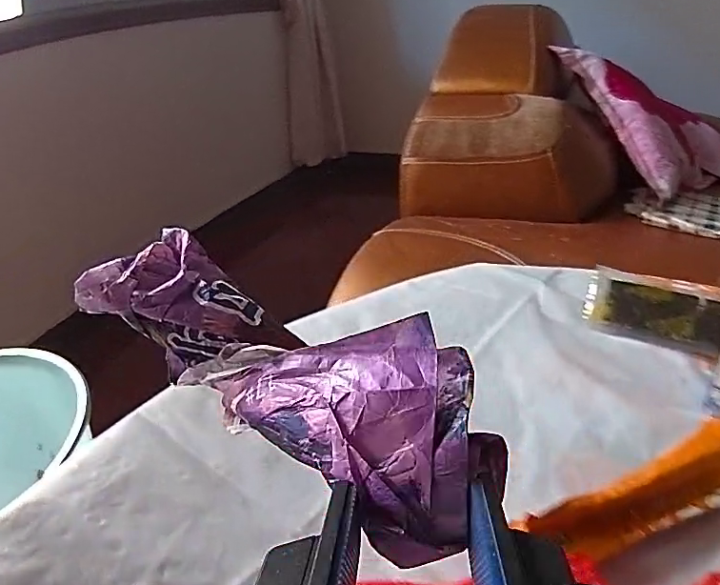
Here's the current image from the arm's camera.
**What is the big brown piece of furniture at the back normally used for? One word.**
Sitting

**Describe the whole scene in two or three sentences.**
A gripper is holding a crumpled, shiny purple wrapper over a surface with a white cover. An orange item and a clear packet with dark contents lie on the right, and part of a pale teal container shows on the left. Behind is a brown leather-look sofa with a pink and white cushion, next to a wall and curtain.

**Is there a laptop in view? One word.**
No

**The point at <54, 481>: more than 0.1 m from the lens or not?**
Yes

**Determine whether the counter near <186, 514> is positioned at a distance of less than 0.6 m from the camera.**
Yes

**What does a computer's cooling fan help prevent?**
Overheating

